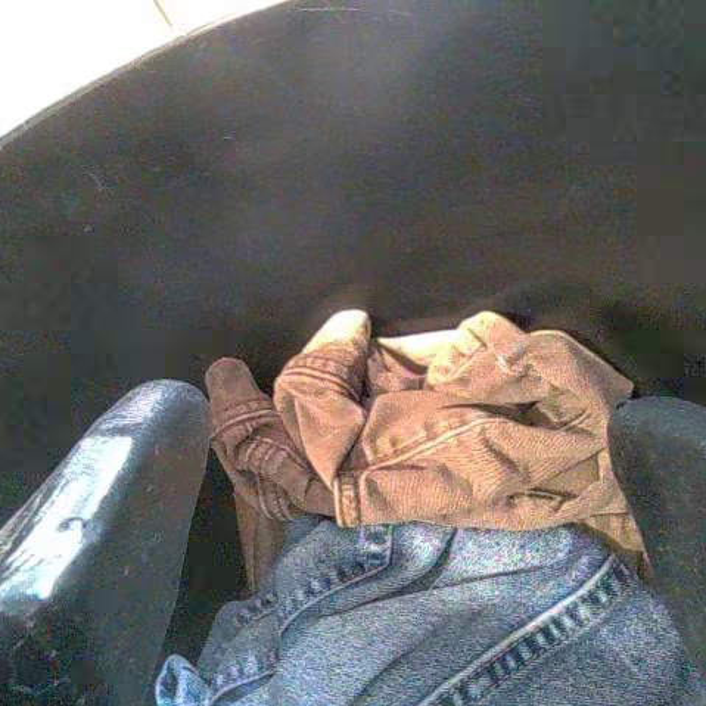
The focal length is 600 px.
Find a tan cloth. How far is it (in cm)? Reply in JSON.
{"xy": [473, 423], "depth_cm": 22.6}
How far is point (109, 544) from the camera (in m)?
0.06
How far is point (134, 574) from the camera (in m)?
0.07
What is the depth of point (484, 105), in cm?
16.5
